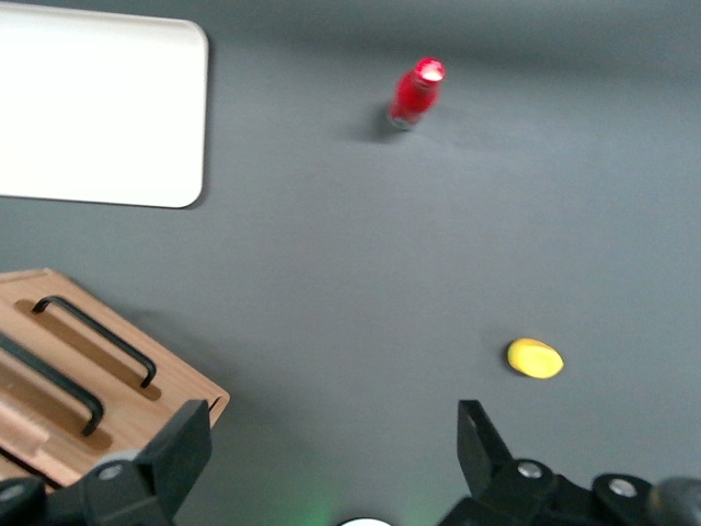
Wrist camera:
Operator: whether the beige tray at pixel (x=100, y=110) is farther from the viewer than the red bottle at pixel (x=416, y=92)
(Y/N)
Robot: Y
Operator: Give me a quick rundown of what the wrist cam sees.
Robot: A grey surface seen from above, with a white rounded-corner panel or tray at upper left and a wooden box with black handles at lower left. A small red bottle-shaped item stands near the top and a small yellow rounded object lies at right. Black gripper fingers show along the bottom edge, with part of a white round item between them.
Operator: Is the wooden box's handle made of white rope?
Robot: No, its handles are black bars.
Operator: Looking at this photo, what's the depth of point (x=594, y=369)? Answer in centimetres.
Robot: about 69.7 cm
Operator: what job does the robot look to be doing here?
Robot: Probably tabletop pick and place; the gripper looks empty.
